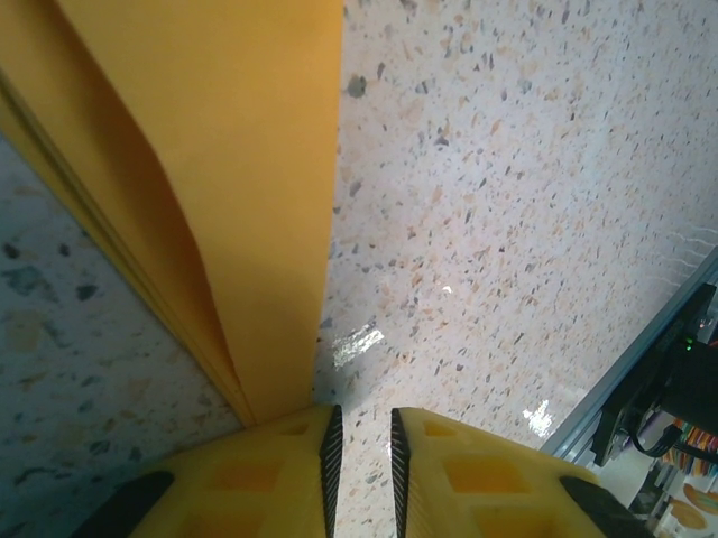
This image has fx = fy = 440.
Seen from the camera, the spot at pixel (392, 346) lies at a depth of 100 mm.
Depth-wise, of the spot at pixel (587, 360) and the spot at pixel (245, 216), the nearer is the spot at pixel (245, 216).
The distance separating the spot at pixel (245, 216) and the spot at pixel (698, 152) is roughly 250 mm.
Of the pair the spot at pixel (534, 239) and the spot at pixel (305, 482), the one farther out is the spot at pixel (534, 239).
The spot at pixel (698, 152) appears at a camera distance of 219 mm.
From where the picture was taken, the spot at pixel (530, 215) is about 121 mm away.
